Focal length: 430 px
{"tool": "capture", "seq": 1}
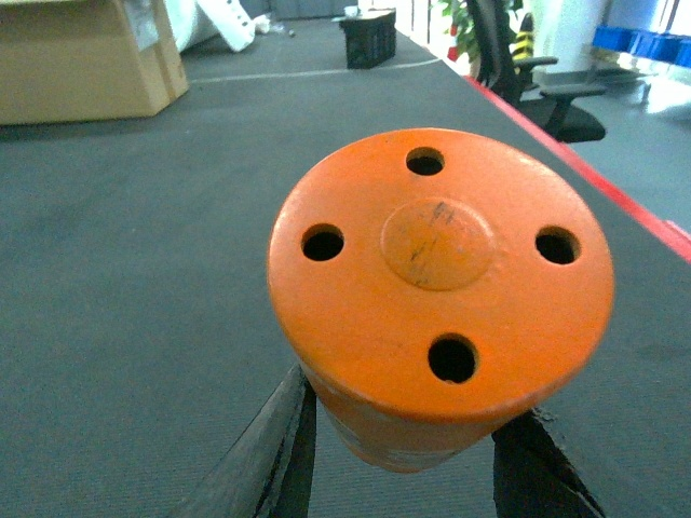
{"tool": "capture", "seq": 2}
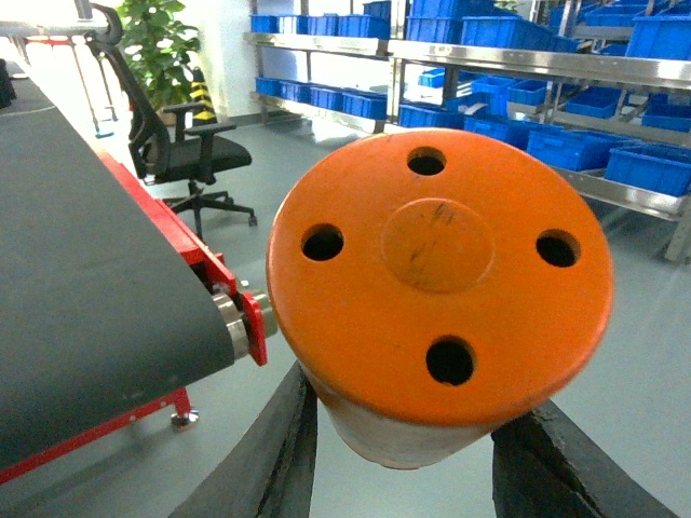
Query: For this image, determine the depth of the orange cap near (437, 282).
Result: 6.3 centimetres
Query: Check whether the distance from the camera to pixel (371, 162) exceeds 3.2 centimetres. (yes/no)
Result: yes
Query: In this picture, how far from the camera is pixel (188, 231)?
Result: 64.6 centimetres
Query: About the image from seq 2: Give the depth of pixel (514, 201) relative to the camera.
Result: 6.4 centimetres
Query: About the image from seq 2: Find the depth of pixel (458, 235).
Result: 6.3 centimetres
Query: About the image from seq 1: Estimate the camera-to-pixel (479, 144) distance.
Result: 7.1 centimetres
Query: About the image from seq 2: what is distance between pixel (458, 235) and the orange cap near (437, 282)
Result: 0.7 centimetres
